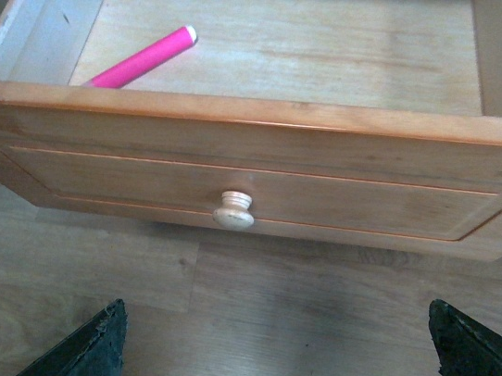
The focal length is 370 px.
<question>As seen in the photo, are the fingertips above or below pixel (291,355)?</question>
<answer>The fingertips appear above pixel (291,355) in the photo.</answer>
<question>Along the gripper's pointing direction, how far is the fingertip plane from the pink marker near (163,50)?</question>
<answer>Roughly 26cm.</answer>
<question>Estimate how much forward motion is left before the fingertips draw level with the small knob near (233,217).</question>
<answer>11cm in the pointing direction.</answer>
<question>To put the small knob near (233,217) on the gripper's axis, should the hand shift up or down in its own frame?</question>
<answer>For pointing at the small knob near (233,217), the required vertical shift in the gripper's own frame is down.</answer>
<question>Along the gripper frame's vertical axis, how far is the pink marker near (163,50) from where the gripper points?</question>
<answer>4cm up in the wrist view.</answer>
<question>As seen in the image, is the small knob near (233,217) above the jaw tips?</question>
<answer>Yes.</answer>
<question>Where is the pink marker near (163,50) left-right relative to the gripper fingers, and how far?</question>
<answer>7cm to the left to line up with the pink marker near (163,50).</answer>
